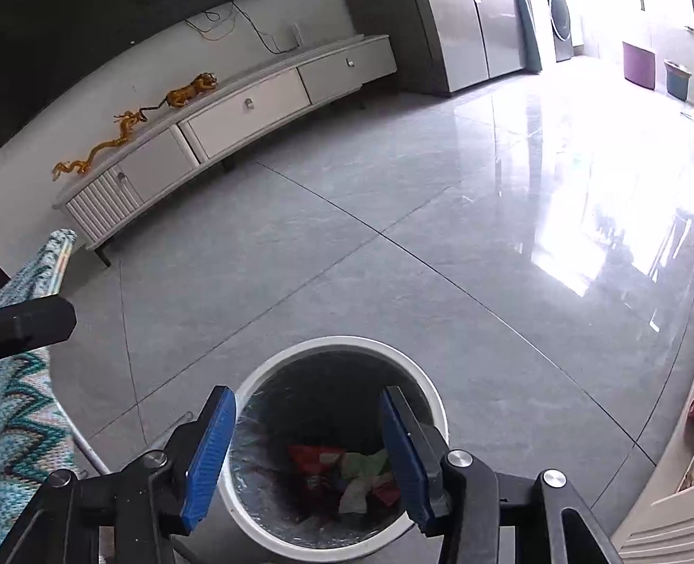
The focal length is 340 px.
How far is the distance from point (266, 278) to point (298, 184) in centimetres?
48.1

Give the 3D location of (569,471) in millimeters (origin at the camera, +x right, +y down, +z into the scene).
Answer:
(399, 308, 421)

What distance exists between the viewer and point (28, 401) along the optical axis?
0.165m

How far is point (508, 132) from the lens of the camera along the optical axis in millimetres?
1197

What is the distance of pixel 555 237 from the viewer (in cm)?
77.5

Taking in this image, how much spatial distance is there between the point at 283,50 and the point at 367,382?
1.805m

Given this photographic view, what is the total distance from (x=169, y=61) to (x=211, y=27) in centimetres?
27.6

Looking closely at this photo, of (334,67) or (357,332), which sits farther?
(334,67)

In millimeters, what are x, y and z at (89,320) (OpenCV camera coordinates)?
(-990, 130, 1024)

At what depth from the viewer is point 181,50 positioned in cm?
120.8

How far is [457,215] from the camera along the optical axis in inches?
35.77

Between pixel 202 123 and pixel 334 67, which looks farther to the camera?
pixel 334 67

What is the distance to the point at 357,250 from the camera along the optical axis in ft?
2.961

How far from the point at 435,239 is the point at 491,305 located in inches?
9.86

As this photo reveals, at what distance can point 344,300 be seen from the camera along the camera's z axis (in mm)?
792

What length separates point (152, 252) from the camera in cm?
120.1

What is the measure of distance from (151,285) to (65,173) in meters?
0.854

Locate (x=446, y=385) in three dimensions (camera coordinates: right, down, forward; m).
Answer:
(0.191, 0.189, 0.595)

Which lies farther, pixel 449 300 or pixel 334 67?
pixel 334 67

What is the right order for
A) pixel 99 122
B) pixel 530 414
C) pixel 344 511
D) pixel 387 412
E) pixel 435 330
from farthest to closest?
pixel 99 122, pixel 435 330, pixel 530 414, pixel 344 511, pixel 387 412

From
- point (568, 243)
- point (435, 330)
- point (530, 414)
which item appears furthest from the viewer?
point (568, 243)

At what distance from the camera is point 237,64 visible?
1.415 meters

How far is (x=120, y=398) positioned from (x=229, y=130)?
3.819 feet
